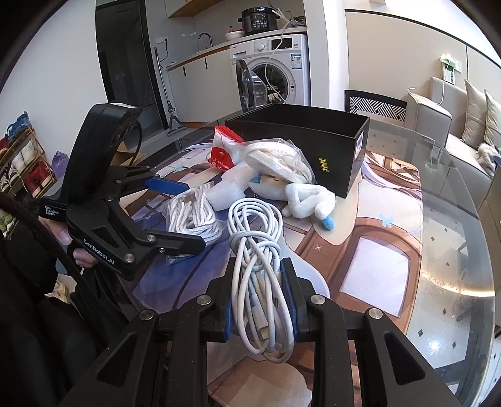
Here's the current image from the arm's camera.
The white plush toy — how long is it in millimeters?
46 mm
